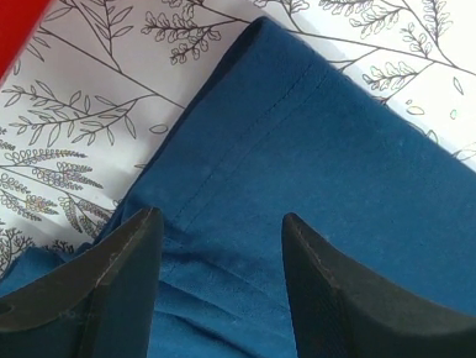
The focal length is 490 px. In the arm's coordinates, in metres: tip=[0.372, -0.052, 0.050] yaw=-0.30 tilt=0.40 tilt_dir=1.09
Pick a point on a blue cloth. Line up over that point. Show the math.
Blue cloth: pixel (279, 137)
Going straight down, the gripper lands at: (212, 174)
Offset right in the picture ≈ 0.024 m
Offset up in the picture ≈ 0.015 m
Picture right, in the arm's axes = (cos(yaw), sin(yaw)) = (cos(-0.30), sin(-0.30)) = (0.955, -0.296)
Picture up, in the arm's axes = (-sin(yaw), cos(yaw)) = (0.296, 0.955)
Move = offset right × picture right + offset up × picture up = 0.024 × (0.955, -0.296) + 0.015 × (0.296, 0.955) = (0.027, 0.007) m
Goal = tip + move = (0.372, -0.052) + (0.027, 0.007) = (0.399, -0.045) m
Distance to move = √(0.027² + 0.007²) = 0.028 m
Lined up already (within 0.02 m)? 0.028 ≥ 0.02, so no
